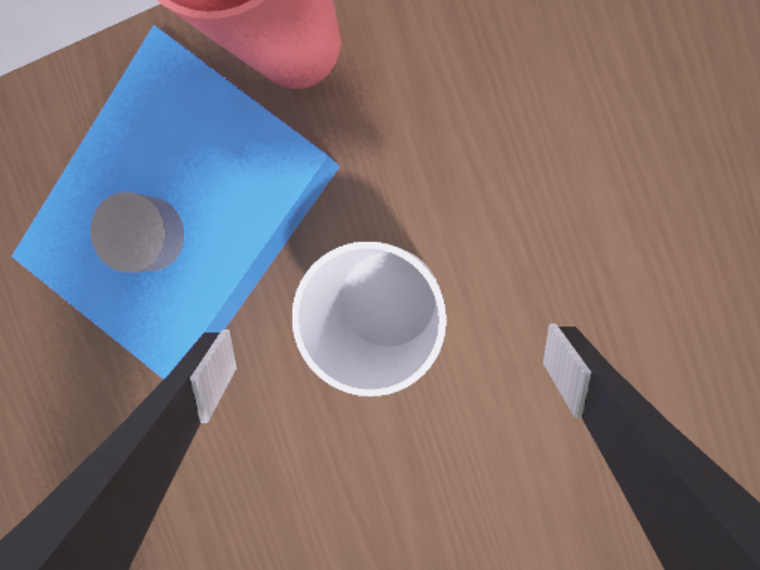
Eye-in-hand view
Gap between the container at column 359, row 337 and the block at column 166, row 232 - 4.5cm
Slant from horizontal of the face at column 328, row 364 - 89°
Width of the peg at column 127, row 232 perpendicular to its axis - 4.7cm
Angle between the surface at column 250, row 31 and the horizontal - 84°
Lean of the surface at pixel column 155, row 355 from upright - 90°
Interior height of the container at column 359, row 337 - 9.2cm
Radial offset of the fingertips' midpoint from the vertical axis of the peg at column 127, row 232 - 17.3cm
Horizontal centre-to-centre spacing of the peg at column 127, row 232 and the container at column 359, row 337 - 15.6cm
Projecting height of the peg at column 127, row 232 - 2.1cm
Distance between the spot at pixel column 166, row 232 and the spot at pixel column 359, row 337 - 13.6cm
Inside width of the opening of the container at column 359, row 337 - 6.6cm
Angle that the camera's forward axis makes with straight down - 8°
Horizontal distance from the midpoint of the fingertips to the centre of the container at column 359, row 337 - 2.1cm
